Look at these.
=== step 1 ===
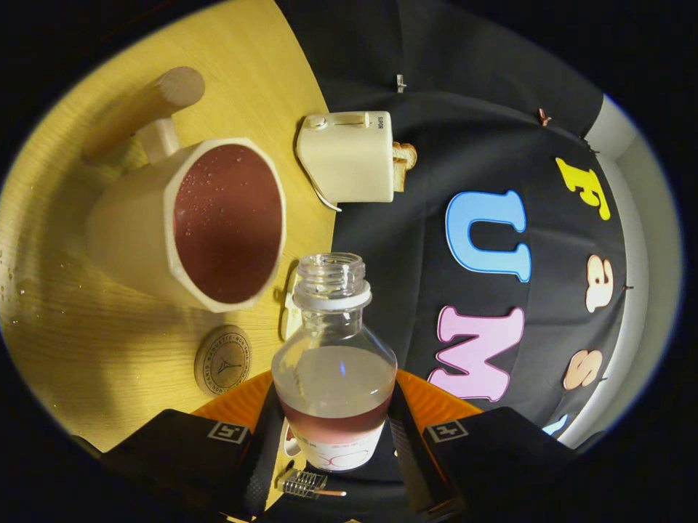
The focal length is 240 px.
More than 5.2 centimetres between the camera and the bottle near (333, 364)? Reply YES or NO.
YES
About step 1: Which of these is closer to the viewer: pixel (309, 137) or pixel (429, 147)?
pixel (309, 137)
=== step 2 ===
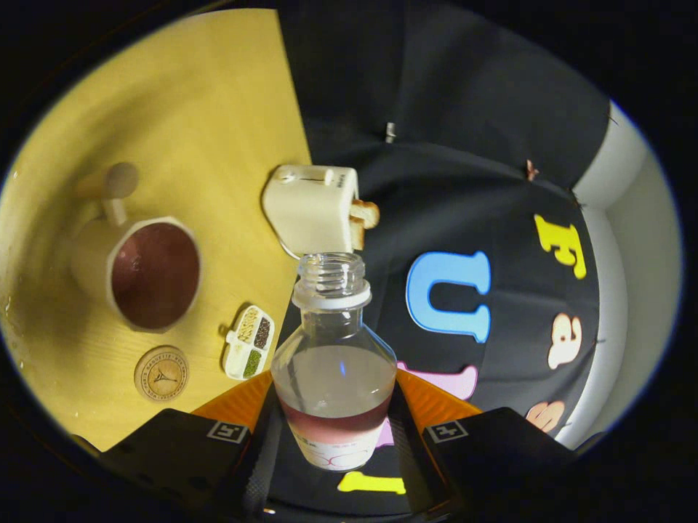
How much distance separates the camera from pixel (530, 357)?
56.9 centimetres
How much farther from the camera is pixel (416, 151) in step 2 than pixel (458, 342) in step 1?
37.1 centimetres
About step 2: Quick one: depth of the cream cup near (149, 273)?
12.6 centimetres
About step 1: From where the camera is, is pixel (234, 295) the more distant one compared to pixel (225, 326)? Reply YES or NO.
NO
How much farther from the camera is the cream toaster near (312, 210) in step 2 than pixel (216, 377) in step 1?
21.9 centimetres
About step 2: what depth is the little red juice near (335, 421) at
8.6 centimetres
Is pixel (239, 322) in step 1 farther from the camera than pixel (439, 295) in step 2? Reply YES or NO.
NO
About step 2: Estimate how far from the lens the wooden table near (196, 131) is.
21.5 centimetres
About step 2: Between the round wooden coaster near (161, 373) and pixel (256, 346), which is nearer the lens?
the round wooden coaster near (161, 373)
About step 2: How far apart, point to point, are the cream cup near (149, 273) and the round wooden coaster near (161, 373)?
15.8 centimetres
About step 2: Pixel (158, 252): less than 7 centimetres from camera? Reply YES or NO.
NO
